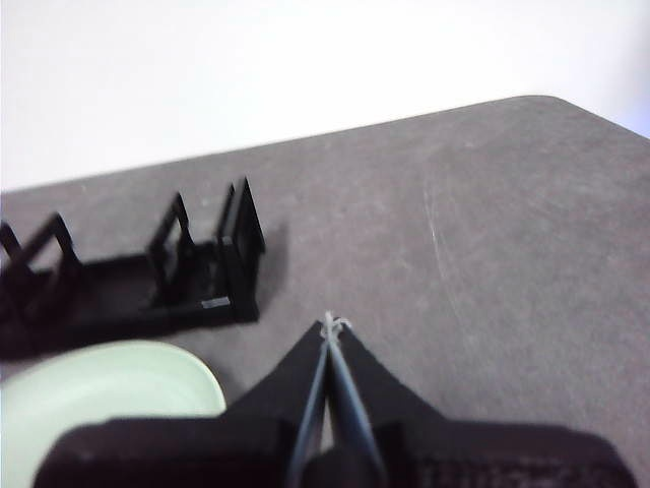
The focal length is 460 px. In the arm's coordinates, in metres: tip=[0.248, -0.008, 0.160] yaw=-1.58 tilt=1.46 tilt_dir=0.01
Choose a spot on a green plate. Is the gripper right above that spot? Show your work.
Green plate: at (129, 378)
Where the gripper would land: below the picture
Gap right in the picture ≈ -0.170 m
Gap up in the picture ≈ 0.145 m
Picture right, in the arm's axes = (cos(yaw), sin(yaw)) = (cos(-1.58), sin(-1.58)) = (-0.009, -1.000)
Picture up, in the arm's axes = (-sin(yaw), cos(yaw)) = (1.000, -0.009)
Move = gap right × picture right + gap up × picture up = -0.170 × (-0.009, -1.000) + 0.145 × (1.000, -0.009) = (0.147, 0.169) m
Target = tip + move = (0.248, -0.008) + (0.147, 0.169) = (0.395, 0.161) m
Length of the move = √(0.147² + 0.169²) = 0.224 m
Lined up (within 0.02 m)? 0.224 ≥ 0.02, so no
